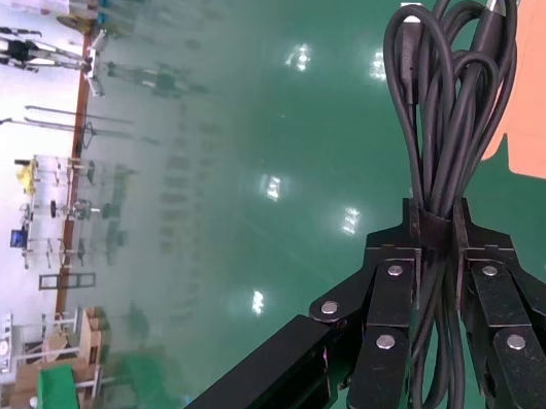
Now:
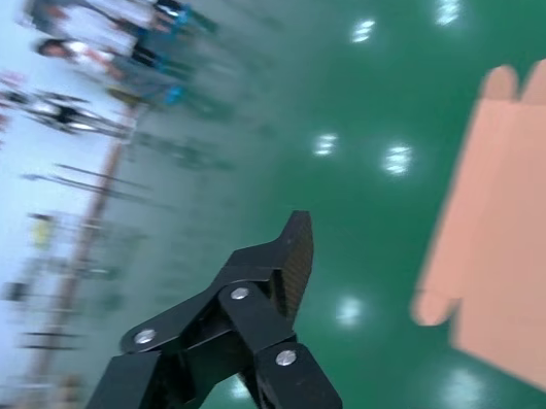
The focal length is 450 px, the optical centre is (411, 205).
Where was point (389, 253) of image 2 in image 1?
hidden
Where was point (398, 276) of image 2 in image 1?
hidden
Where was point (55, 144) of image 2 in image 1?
[16, 84]
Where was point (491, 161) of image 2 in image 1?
[524, 7]
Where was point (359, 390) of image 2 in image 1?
hidden
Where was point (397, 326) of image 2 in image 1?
hidden
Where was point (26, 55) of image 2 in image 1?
out of view
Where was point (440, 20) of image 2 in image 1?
out of view
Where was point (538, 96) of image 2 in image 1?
out of view
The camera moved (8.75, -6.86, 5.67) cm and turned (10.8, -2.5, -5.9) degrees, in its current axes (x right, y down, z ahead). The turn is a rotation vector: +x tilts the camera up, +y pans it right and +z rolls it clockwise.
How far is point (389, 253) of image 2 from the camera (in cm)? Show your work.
In image 1: hidden, so can't triangulate
Estimated depth: about 63.7 cm
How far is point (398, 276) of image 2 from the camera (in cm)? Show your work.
In image 1: hidden, so can't triangulate
Estimated depth: about 61.4 cm
